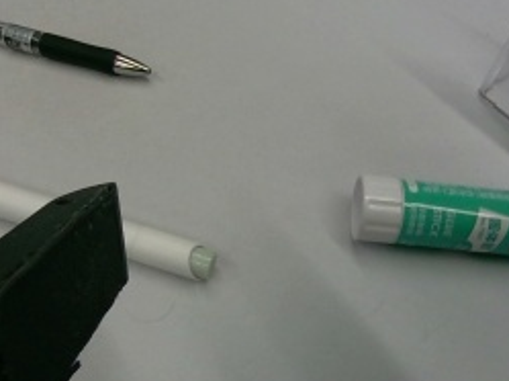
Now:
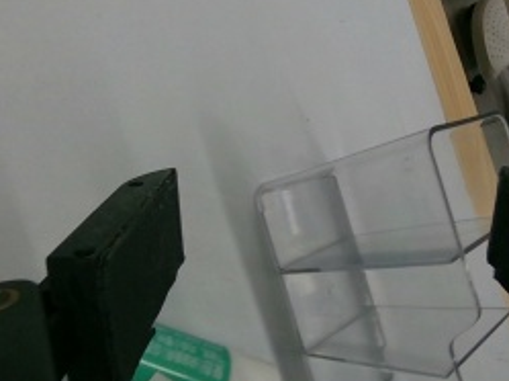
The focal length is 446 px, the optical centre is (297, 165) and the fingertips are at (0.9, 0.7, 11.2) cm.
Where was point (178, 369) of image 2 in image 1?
[497, 205]
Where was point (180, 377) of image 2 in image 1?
[503, 210]
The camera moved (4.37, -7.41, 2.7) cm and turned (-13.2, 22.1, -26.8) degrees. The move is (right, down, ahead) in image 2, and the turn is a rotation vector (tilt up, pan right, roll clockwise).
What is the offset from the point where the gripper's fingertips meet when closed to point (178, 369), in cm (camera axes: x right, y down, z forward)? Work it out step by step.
In image 1: (497, 205)
Lens distortion: small
With the camera's turn undone = (497, 205) rotated by (13.2, -22.1, 26.8) degrees = (305, 146)
Parallax in y = 146 − 369 = -223 px
Pixels from centre = 146 − 165 = -19 px
Depth = (focal length × move down − pixels from centre × move ahead) / parallax = (446 × (-7.41) − (-19) × 2.7) / (-223) = (-3304.86 − (-51.3)) / (-223) = -3253.56 / (-223) = 14.6 cm
Right of the camera = (x − centre x) × depth / focal length = (178 − 297) × 14.6 / 446 = -3.9 cm
Down from the camera = (y − centre y) × depth / focal length = (369 − 165) × 14.6 / 446 = 6.7 cm
From the fingertips = (right, down, depth) − fingertips = (-3.9, 6.7, 14.6) − (0.9, 0.7, 11.2) = (-4.8, 6.0, 3.4) cm
Between the fingers? no
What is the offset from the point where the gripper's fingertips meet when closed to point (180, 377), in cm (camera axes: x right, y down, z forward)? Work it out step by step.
In image 1: (503, 210)
Lens distortion: small
With the camera's turn undone = (503, 210) rotated by (13.2, -22.1, 26.8) degrees = (307, 152)
Parallax in y = 152 − 377 = -225 px
Pixels from centre = 152 − 165 = -13 px
Depth = (focal length × move down − pixels from centre × move ahead) / parallax = (446 × (-7.41) − (-13) × 2.7) / (-225) = (-3304.86 − (-35.1)) / (-225) = -3269.76 / (-225) = 14.5 cm
Right of the camera = (x − centre x) × depth / focal length = (180 − 297) × 14.5 / 446 = -3.8 cm
Down from the camera = (y − centre y) × depth / focal length = (377 − 165) × 14.5 / 446 = 6.9 cm
From the fingertips = (right, down, depth) − fingertips = (-3.8, 6.9, 14.5) − (0.9, 0.7, 11.2) = (-4.7, 6.2, 3.3) cm
Between the fingers? no
